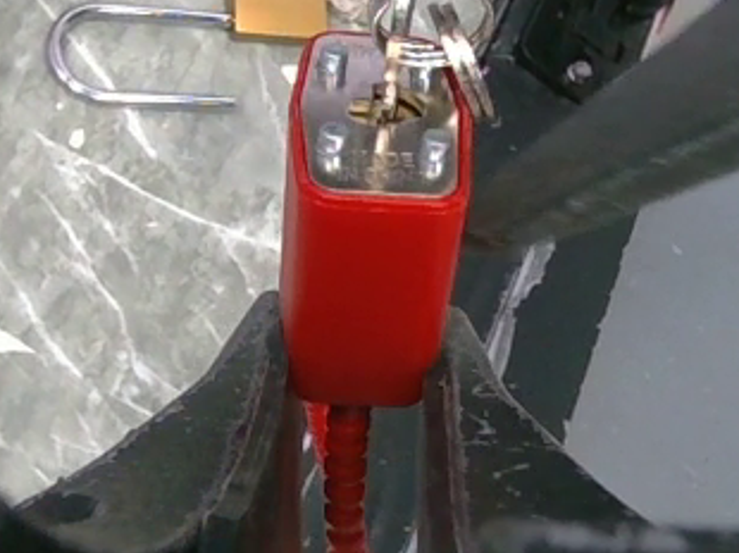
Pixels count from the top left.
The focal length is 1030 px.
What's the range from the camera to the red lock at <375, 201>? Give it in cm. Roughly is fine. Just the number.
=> 10
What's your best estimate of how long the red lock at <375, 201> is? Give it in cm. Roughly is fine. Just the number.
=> 4
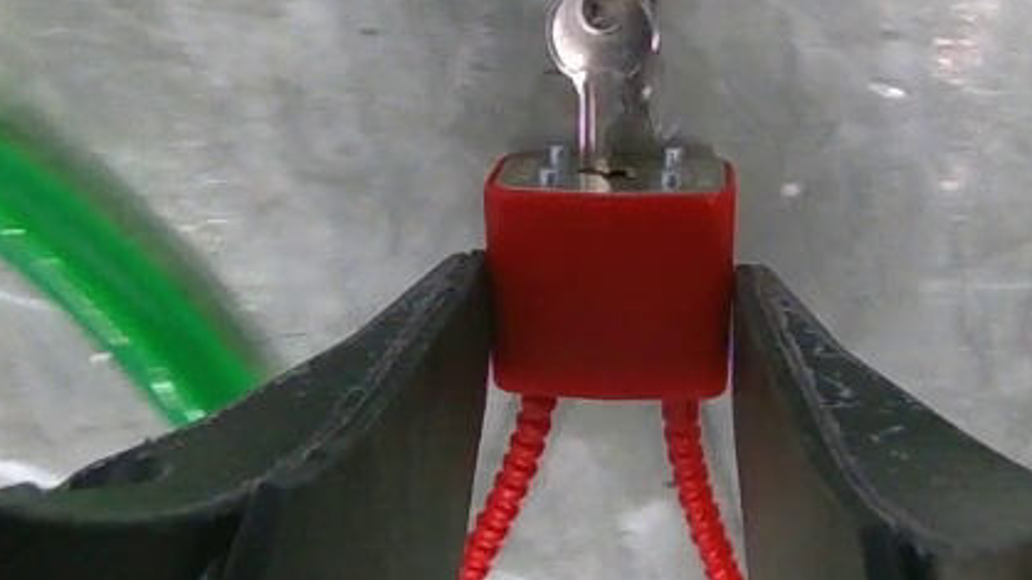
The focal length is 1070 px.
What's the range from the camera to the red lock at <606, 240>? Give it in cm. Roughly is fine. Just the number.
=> 14
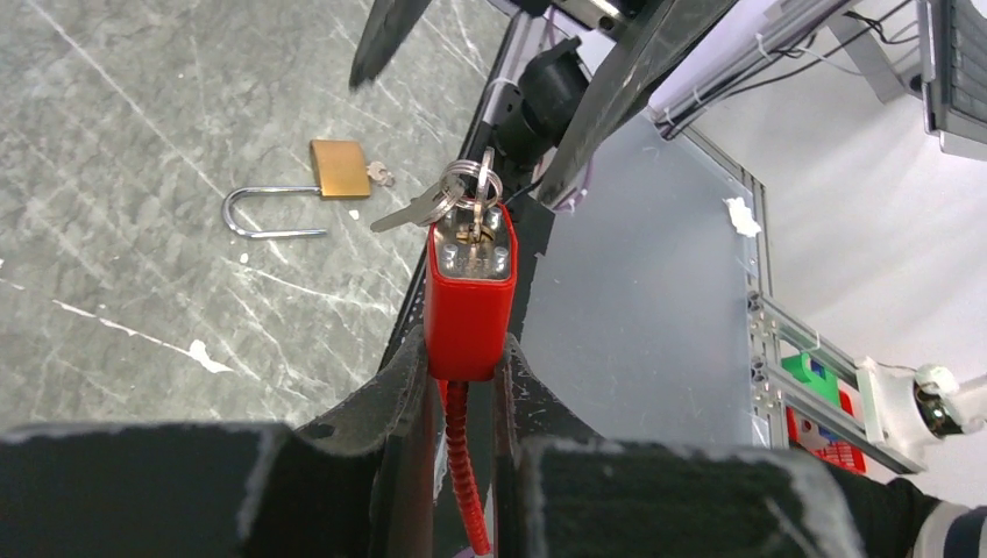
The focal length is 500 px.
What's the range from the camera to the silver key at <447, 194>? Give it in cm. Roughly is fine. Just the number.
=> 11
